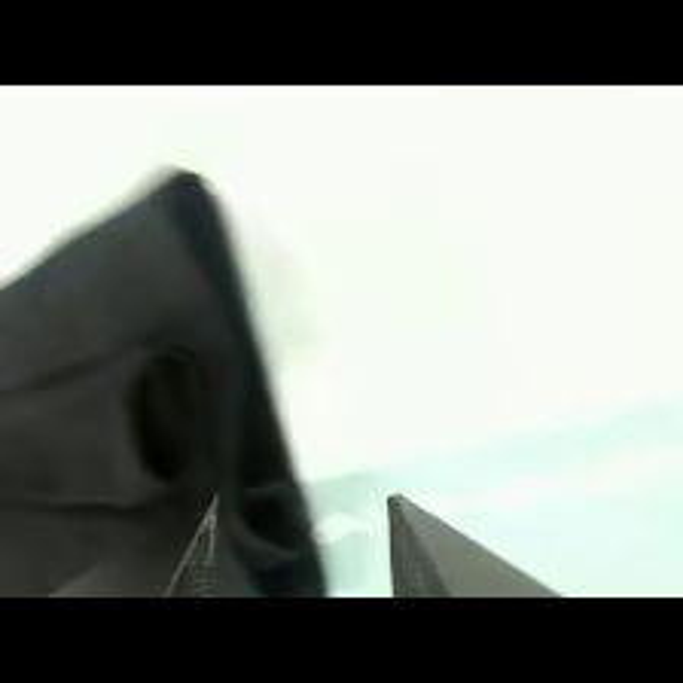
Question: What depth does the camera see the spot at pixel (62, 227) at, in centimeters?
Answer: 33.8

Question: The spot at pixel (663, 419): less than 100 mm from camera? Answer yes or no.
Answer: No

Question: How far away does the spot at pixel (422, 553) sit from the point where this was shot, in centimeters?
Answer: 15.8

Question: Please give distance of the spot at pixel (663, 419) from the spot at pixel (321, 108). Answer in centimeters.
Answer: 14.7

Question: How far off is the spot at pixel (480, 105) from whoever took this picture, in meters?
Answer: 0.209

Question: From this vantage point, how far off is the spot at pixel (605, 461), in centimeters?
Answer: 21.2

